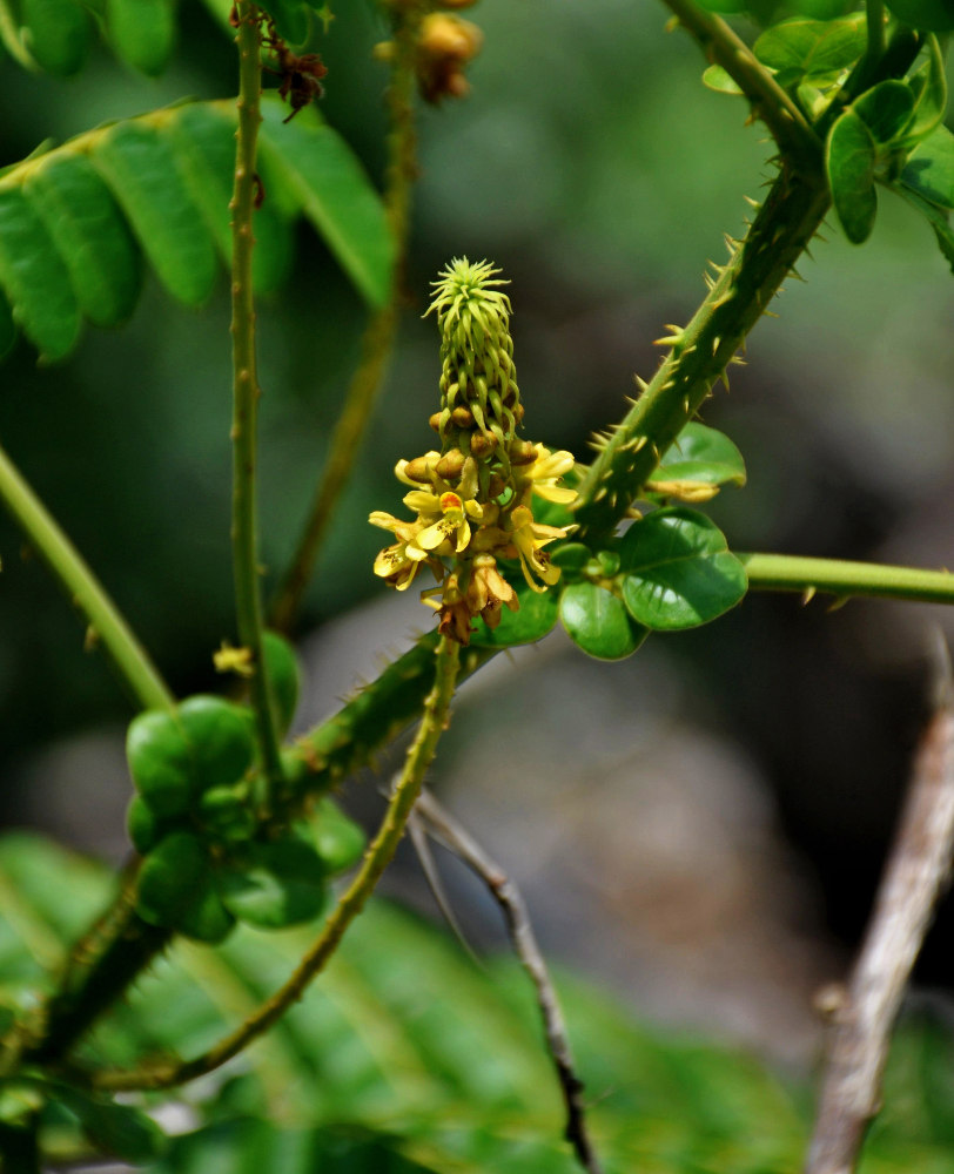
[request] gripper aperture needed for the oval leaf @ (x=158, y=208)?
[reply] roughly 0.5 inches
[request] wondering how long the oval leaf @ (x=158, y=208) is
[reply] About 1.4 inches.
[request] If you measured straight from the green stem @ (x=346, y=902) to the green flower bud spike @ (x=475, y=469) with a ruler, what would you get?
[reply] roughly 3.1 inches
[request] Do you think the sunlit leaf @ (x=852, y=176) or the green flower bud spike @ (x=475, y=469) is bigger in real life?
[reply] my pick is the green flower bud spike
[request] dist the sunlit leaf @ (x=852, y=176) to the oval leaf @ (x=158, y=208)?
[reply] Best guess: 5.5 inches.
